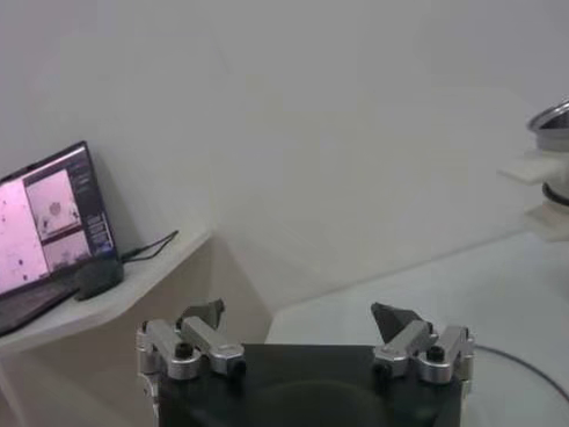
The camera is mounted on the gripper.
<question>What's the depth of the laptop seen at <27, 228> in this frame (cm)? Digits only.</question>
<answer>78.2</answer>
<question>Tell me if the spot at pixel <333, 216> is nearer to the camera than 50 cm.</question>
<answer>No</answer>
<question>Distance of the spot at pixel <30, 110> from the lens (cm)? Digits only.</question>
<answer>76.8</answer>
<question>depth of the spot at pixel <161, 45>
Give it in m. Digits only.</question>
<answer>0.693</answer>
